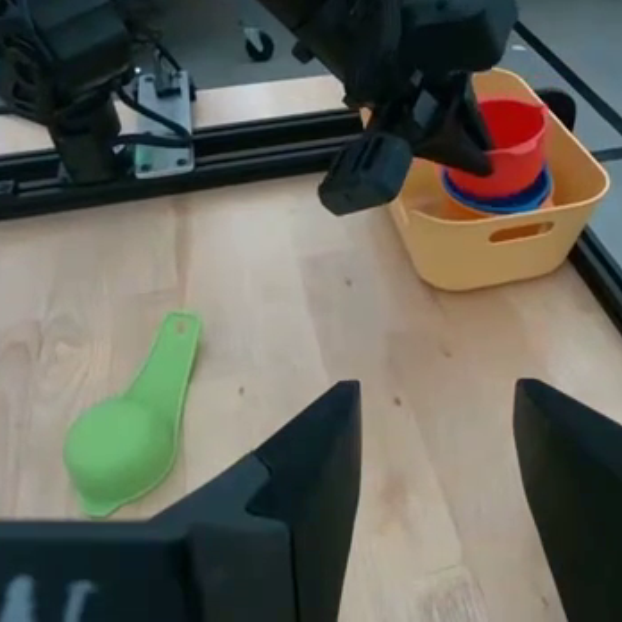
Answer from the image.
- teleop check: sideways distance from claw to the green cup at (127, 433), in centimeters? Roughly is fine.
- left: 15 centimeters
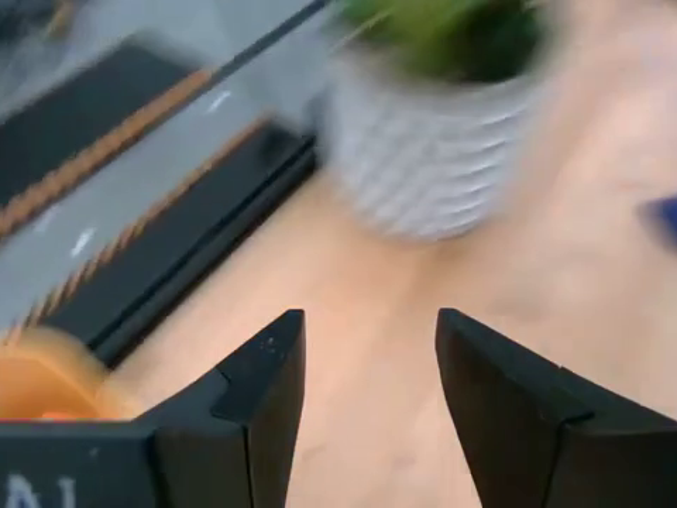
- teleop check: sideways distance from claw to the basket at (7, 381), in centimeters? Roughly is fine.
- left: 15 centimeters
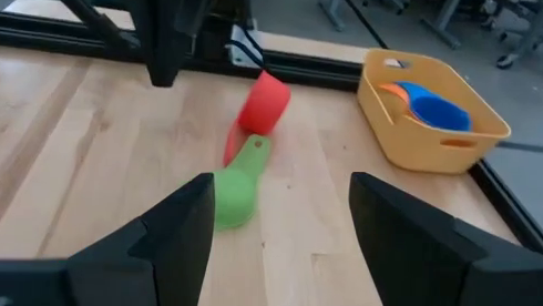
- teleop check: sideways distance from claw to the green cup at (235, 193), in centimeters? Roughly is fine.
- left: 2 centimeters
